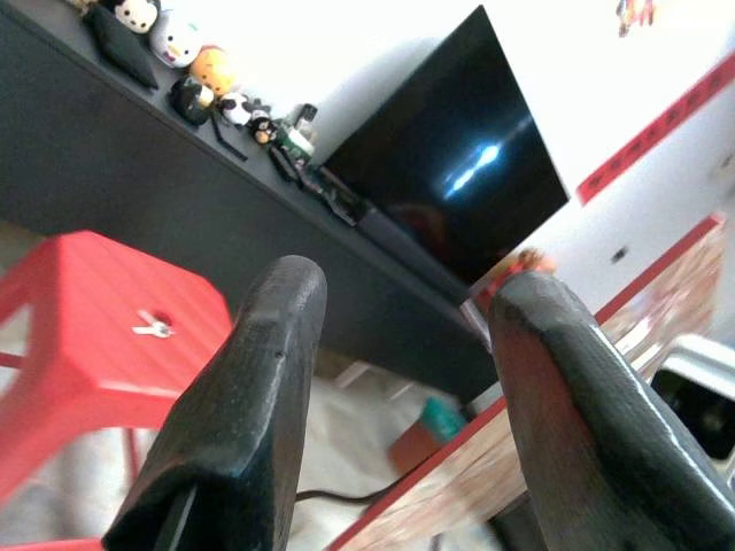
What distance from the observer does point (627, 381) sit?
0.209 feet

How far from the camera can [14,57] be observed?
2.161ft

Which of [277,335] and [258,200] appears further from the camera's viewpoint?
[258,200]

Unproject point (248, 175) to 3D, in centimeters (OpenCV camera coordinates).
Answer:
(-24.6, -20.1, 93.1)

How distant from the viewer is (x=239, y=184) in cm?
93.4

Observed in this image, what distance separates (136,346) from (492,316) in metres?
0.557

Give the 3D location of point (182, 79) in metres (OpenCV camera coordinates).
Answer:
(-0.356, -0.369, 0.871)

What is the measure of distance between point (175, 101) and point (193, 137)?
0.081 metres

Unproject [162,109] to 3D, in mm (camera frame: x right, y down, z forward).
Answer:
(-364, -289, 807)

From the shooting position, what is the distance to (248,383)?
6.2 cm

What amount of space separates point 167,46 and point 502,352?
1.090 meters

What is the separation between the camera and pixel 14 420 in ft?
1.567

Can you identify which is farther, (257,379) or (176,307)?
(176,307)

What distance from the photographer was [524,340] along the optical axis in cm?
8.1

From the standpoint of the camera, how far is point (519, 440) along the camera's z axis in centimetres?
8.9

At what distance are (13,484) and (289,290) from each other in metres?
0.610

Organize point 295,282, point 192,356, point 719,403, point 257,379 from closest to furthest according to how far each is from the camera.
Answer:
point 257,379
point 295,282
point 719,403
point 192,356

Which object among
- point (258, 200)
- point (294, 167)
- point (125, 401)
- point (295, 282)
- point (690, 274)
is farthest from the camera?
point (294, 167)

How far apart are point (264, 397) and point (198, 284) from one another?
75.4cm

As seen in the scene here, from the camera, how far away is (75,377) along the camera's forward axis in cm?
47.7

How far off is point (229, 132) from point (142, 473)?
3.330 feet

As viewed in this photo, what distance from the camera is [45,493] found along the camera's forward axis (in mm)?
798
